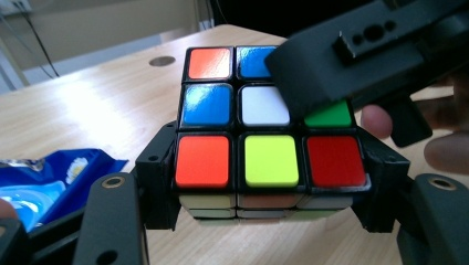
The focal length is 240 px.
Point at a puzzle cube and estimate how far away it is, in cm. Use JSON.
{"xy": [266, 137], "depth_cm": 7.0}
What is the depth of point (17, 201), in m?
0.18
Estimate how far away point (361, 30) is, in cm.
6.9
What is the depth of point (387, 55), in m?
0.07
